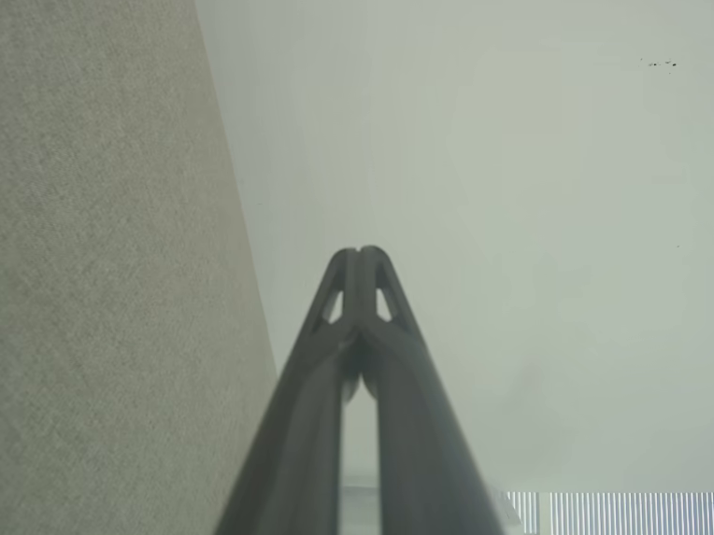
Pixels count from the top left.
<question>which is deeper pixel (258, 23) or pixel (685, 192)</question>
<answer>pixel (685, 192)</answer>
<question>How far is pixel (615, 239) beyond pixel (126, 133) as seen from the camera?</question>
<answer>448 millimetres</answer>
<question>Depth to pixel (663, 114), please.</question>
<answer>550 millimetres</answer>
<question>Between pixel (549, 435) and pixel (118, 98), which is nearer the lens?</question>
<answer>pixel (118, 98)</answer>
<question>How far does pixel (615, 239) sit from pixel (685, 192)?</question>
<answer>114 millimetres</answer>
